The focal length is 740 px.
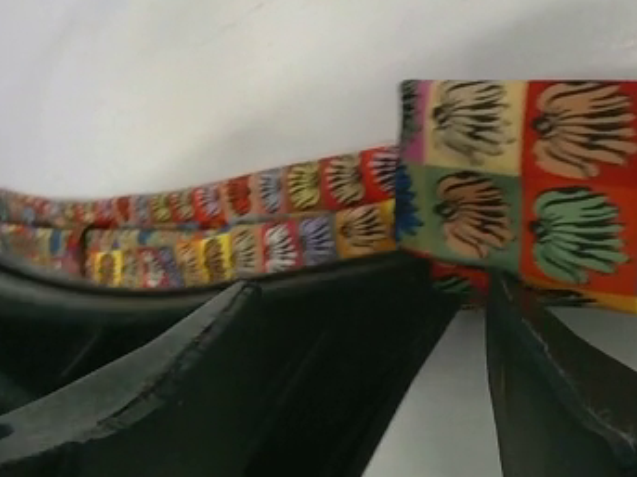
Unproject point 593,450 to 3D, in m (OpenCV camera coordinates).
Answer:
(0.025, 0.020, 0.066)

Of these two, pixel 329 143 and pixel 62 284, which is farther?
pixel 329 143

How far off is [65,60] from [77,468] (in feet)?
1.27

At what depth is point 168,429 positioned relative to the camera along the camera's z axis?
9.0 centimetres

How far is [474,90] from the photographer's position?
0.15 meters

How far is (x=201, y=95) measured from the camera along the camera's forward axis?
0.30 meters

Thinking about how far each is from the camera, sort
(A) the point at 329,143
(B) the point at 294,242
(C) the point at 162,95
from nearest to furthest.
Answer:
(B) the point at 294,242
(A) the point at 329,143
(C) the point at 162,95

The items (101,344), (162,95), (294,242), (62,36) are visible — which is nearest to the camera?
(101,344)

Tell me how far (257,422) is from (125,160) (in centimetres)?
25.2

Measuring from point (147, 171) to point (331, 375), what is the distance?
0.21 metres

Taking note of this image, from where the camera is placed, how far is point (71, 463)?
0.218ft

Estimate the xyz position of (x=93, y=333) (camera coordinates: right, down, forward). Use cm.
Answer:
(-4.5, 1.9, 15.5)

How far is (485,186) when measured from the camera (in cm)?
14.8

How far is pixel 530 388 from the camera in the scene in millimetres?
95

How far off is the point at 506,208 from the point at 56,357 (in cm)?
9.5

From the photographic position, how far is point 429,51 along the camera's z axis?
198 millimetres

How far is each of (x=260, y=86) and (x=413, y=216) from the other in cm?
12.3

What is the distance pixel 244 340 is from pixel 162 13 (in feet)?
0.74

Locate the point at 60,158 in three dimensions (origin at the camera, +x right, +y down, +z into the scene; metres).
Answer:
(-0.149, -0.047, 0.442)

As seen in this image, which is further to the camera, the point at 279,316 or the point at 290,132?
the point at 290,132

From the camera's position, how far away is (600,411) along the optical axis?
3.10 inches

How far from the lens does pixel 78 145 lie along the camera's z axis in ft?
1.36

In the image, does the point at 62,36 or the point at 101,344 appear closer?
the point at 101,344
